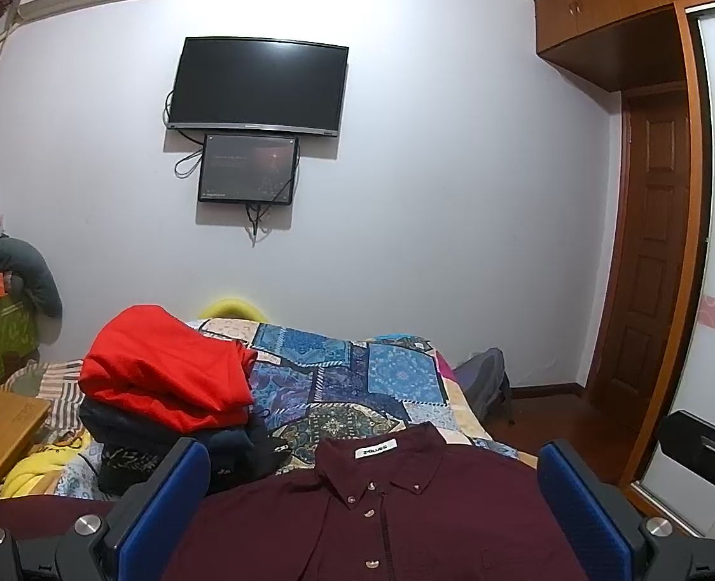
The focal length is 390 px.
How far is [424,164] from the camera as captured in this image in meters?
1.716

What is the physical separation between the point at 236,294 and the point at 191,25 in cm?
124.4

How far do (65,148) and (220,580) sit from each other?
176.8cm

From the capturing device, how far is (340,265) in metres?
1.718

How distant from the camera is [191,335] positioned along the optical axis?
57.4 cm

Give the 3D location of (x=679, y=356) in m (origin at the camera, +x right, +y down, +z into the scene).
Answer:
(1.097, 0.189, 0.989)

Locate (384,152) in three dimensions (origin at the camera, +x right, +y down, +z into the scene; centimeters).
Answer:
(11.5, -61.3, 166.1)

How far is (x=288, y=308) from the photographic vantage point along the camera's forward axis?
1698mm

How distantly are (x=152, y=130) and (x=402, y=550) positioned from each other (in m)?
1.679

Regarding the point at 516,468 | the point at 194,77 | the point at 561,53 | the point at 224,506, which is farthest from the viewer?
the point at 561,53

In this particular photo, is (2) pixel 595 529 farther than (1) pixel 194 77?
No

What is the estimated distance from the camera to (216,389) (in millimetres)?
471

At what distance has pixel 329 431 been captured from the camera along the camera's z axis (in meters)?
0.591

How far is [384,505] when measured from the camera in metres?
0.412

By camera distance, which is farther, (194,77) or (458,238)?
(458,238)

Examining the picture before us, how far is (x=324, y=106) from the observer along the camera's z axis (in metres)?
1.491

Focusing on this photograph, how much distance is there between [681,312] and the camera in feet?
3.204

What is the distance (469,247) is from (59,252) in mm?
1921

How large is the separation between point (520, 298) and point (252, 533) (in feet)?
6.290

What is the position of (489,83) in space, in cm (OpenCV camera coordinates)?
(64.6, -106.2, 170.7)

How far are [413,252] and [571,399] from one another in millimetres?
1417

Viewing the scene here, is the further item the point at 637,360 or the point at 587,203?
the point at 587,203

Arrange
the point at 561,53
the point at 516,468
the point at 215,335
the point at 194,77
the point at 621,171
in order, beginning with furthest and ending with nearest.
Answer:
the point at 621,171 → the point at 561,53 → the point at 194,77 → the point at 215,335 → the point at 516,468
